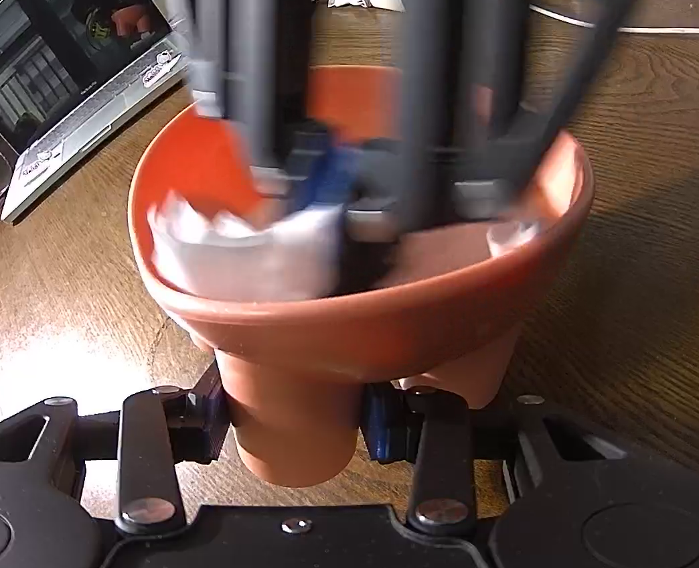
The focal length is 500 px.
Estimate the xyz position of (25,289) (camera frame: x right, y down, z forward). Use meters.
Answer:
(-0.298, 0.010, 0.394)

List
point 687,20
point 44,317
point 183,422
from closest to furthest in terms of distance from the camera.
point 183,422
point 687,20
point 44,317

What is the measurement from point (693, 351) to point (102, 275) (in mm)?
368

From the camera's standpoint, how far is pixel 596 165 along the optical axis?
217 millimetres

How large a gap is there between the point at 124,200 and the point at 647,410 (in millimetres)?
413

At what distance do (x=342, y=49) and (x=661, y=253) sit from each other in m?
0.320

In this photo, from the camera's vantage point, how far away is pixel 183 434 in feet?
0.328

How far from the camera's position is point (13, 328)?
0.363m

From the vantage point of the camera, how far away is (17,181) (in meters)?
0.571

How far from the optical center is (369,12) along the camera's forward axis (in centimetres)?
42.7

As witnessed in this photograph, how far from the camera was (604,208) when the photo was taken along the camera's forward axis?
20.2 centimetres

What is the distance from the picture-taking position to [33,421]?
0.251 ft

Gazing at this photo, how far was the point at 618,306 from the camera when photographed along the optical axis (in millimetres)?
175

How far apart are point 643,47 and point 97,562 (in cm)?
34.2

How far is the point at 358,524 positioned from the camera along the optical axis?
63 millimetres

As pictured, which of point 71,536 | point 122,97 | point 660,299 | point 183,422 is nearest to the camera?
point 71,536

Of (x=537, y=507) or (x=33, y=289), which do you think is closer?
(x=537, y=507)

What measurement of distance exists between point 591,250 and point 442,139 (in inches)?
5.56

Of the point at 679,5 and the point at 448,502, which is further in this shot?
the point at 679,5

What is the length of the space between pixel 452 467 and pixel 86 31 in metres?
0.773

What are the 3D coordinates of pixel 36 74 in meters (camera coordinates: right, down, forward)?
(-0.467, -0.311, 0.598)

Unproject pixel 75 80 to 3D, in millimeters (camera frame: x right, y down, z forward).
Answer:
(-413, -307, 633)

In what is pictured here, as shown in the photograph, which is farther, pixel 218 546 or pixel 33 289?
pixel 33 289
